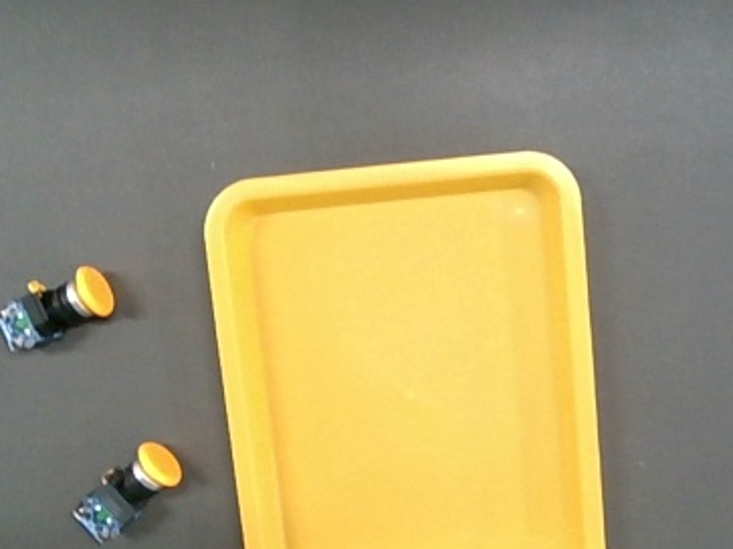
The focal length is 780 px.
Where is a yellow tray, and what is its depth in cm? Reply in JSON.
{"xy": [406, 390], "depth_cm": 59.1}
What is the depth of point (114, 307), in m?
0.586
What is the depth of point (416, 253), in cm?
57.8
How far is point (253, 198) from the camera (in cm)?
54.9
